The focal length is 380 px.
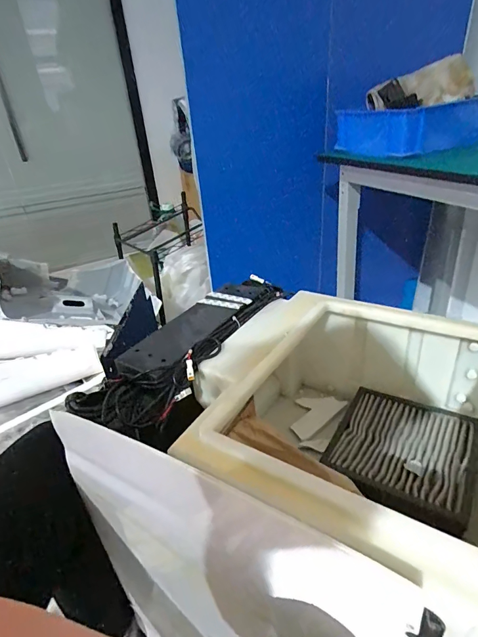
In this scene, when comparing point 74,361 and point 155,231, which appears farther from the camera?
point 155,231

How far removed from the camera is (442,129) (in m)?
0.854

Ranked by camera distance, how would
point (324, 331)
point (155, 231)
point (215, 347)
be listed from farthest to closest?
point (155, 231), point (324, 331), point (215, 347)

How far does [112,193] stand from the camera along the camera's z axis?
2.646 m

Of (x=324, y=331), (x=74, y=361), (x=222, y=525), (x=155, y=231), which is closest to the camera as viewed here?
(x=222, y=525)

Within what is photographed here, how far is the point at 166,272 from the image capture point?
1457 millimetres

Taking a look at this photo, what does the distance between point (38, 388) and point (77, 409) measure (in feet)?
2.722

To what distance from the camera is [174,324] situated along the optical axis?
59.0 centimetres

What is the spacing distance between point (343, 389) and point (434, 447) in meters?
0.197

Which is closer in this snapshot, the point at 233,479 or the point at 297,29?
the point at 233,479

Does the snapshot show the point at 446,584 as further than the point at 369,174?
No

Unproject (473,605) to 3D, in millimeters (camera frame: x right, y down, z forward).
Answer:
(154, 189, 251)

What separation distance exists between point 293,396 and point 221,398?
1.115 ft

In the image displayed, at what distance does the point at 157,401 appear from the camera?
471mm

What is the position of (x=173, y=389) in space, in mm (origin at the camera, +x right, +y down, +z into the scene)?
(-81, 88, 477)

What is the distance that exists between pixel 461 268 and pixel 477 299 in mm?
128

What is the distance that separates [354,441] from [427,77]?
32.27 inches

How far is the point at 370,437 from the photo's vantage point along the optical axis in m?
0.581

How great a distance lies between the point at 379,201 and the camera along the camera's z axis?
3.590 ft

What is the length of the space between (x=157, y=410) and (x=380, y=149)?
782 mm

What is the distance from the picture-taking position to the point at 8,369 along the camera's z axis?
1113 mm

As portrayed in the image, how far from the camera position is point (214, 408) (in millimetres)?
430

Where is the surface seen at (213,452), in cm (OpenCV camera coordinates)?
(-2.5, 13.1, 37.6)
